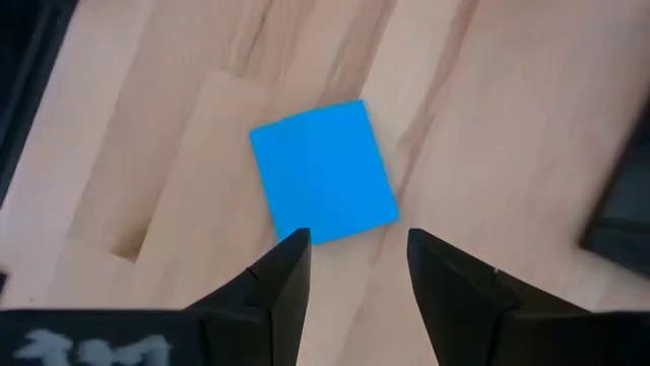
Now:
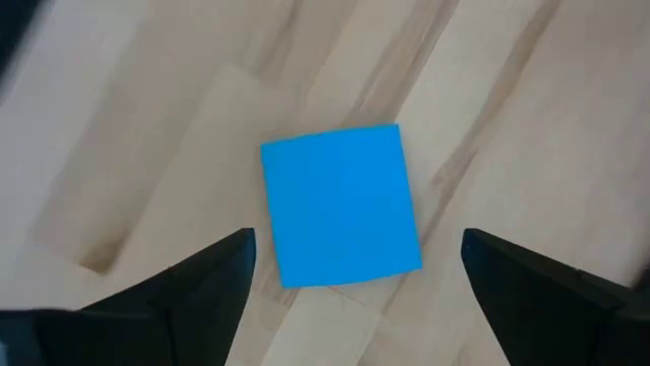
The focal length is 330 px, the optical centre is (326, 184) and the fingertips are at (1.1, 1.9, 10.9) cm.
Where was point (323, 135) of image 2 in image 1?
[301, 116]
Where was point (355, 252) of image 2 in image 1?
[340, 211]
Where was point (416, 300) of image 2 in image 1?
[400, 248]
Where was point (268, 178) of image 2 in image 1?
[259, 159]
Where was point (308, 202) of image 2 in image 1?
[294, 175]
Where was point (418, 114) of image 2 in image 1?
[379, 89]
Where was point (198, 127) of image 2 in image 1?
[195, 125]
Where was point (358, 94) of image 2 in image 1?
[325, 78]
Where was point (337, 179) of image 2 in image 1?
[317, 151]
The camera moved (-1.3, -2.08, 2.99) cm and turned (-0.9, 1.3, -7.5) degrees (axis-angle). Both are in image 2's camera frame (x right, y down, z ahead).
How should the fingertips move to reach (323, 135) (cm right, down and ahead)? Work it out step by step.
Same point in image 1: (301, 116)
Lens distortion: small
With the camera's turn undone = (301, 116) rotated by (0.9, -1.3, 7.5) degrees = (303, 107)
Disparity in y = 107 - 135 = -28 px
Pixels from centre = 107 - 184 = -77 px
Depth = (focal length × move down - pixels from centre × move ahead) / disparity = (330 × (-2.08) - (-77) × 2.99) / (-28) = (-686.4 - (-230.23)) / (-28) = -456.17 / (-28) = 16.3 cm
Right of the camera = (x - centre x) × depth / focal length = (323 - 326) × 16.3 / 330 = -0.1 cm
Down from the camera = (y - centre y) × depth / focal length = (135 - 184) × 16.3 / 330 = -2.4 cm
Offset = (right, down, depth) - fingertips = (-0.1, -2.4, 16.3) - (1.1, 1.9, 10.9) = (-1.2, -4.3, 5.4) cm
If I closed now, would that point be between the fingertips? no
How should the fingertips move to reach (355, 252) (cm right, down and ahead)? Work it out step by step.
Same point in image 1: (340, 211)
Lens distortion: small
With the camera's turn undone = (340, 211) rotated by (0.9, -1.3, 7.5) degrees = (329, 207)
Disparity in y = 207 - 252 = -45 px
Pixels from centre = 207 - 184 = 23 px
Depth = (focal length × move down - pixels from centre × move ahead) / disparity = (330 × (-2.08) - 23 × 2.99) / (-45) = (-686.4 - 68.77) / (-45) = -755.17 / (-45) = 16.8 cm
Right of the camera = (x - centre x) × depth / focal length = (355 - 326) × 16.8 / 330 = 1.5 cm
Down from the camera = (y - centre y) × depth / focal length = (252 - 184) × 16.8 / 330 = 3.5 cm
Offset = (right, down, depth) - fingertips = (1.5, 3.5, 16.8) - (1.1, 1.9, 10.9) = (0.4, 1.6, 5.9) cm
If I closed now, would that point be between the fingertips? no
